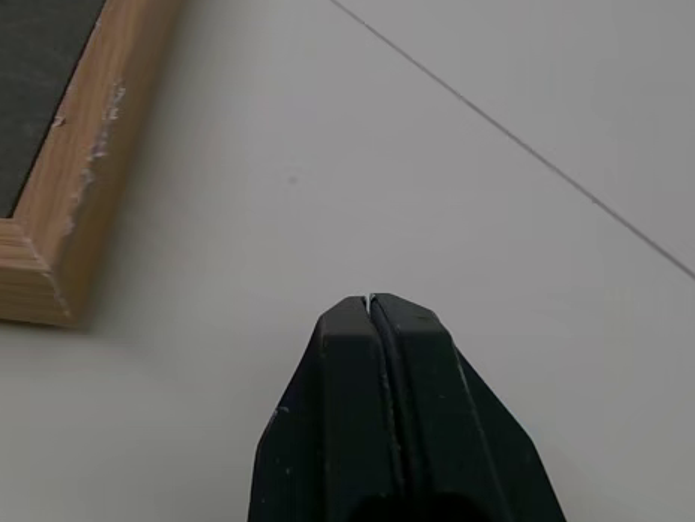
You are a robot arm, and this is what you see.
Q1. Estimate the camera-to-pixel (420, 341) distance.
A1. Looks like 7.3 cm.

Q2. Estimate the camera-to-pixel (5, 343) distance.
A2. Looks like 10.4 cm.

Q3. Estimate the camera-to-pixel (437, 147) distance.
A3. Looks like 15.7 cm.

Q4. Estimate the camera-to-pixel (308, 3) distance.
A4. Looks like 18.3 cm.

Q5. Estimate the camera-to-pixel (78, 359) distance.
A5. Looks like 10.5 cm.

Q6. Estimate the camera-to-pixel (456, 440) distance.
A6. Looks like 6.2 cm.

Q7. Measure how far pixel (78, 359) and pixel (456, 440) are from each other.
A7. 7.5 cm or so.

